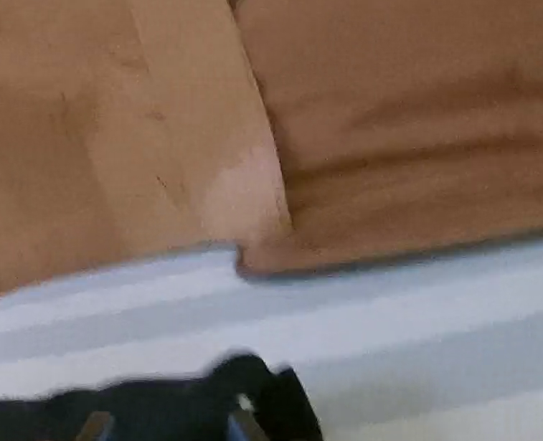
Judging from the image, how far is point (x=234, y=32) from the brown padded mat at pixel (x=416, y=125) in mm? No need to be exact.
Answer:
152 millimeters
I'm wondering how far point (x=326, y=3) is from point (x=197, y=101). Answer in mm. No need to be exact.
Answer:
126 millimeters
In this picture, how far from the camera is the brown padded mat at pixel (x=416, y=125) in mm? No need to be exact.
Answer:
394 millimeters
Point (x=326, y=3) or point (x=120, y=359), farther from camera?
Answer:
Point (x=326, y=3)
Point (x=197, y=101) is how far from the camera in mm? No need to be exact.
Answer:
409 millimeters
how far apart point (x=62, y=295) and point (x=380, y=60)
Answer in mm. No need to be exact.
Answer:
315 millimeters
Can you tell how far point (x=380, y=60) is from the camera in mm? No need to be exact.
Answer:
385 millimeters
